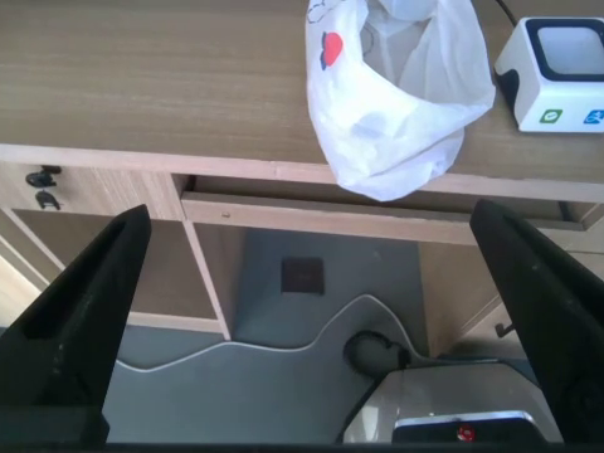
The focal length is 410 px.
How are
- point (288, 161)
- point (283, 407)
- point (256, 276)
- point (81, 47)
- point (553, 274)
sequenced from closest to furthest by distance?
point (553, 274), point (288, 161), point (81, 47), point (283, 407), point (256, 276)

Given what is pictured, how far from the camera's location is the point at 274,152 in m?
0.411

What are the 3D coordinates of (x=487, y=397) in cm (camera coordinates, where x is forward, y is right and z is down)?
(78.6, 34.4, 31.8)

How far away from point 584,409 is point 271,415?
892mm

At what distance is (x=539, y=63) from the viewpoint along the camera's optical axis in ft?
1.386

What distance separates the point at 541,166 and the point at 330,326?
2.202 feet

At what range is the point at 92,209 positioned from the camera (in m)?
0.504

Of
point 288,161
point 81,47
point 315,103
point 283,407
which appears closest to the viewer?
point 315,103

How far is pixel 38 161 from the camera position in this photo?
0.410 m

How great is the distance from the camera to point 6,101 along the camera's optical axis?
1.410ft

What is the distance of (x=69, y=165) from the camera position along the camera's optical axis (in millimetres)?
436

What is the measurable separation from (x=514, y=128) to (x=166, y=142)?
0.363 metres

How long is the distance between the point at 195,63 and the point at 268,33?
106 mm

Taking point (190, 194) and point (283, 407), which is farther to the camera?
point (283, 407)

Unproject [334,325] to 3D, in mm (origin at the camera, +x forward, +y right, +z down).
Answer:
(1002, 76, 240)

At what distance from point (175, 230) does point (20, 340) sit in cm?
95.9

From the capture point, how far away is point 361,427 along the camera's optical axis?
75.3 cm

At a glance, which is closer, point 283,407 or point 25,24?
point 25,24

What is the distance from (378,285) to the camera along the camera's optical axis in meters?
1.068

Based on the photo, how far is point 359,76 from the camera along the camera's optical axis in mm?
305

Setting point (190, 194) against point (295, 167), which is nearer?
point (295, 167)

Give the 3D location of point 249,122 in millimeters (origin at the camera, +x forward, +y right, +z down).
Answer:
(432, -55, -108)

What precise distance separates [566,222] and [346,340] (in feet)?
1.907
